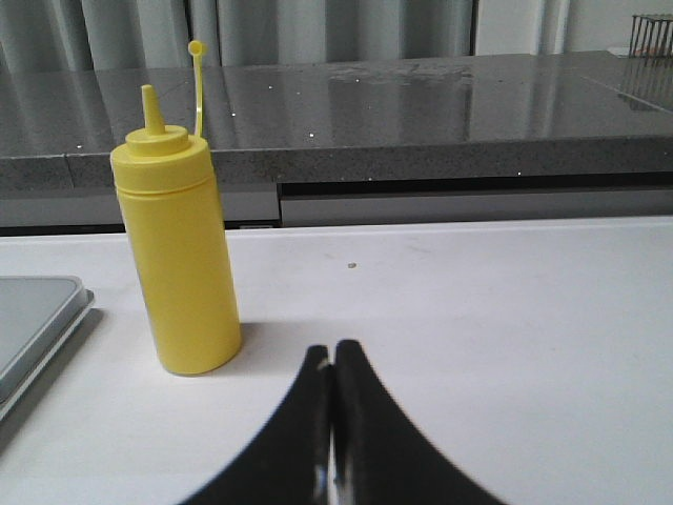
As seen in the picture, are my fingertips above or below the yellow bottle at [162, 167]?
below
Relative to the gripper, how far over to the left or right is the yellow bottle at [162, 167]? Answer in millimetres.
101 millimetres to the left
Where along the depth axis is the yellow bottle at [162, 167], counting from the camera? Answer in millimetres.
299 millimetres
